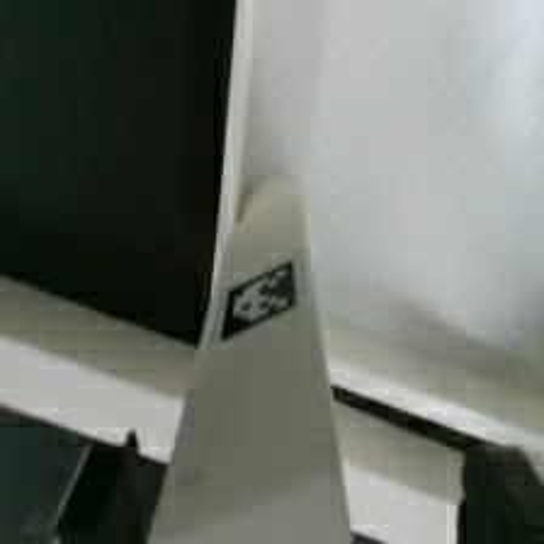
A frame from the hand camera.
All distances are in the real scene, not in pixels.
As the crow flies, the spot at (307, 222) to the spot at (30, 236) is 5.4 inches.
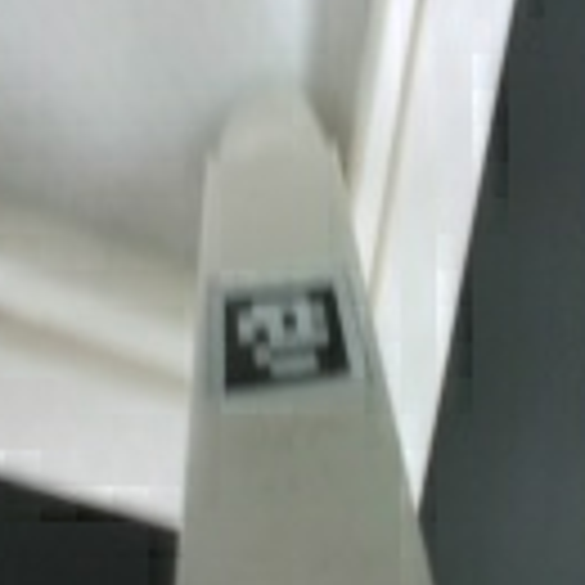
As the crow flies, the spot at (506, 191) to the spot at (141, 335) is 4.3 inches.
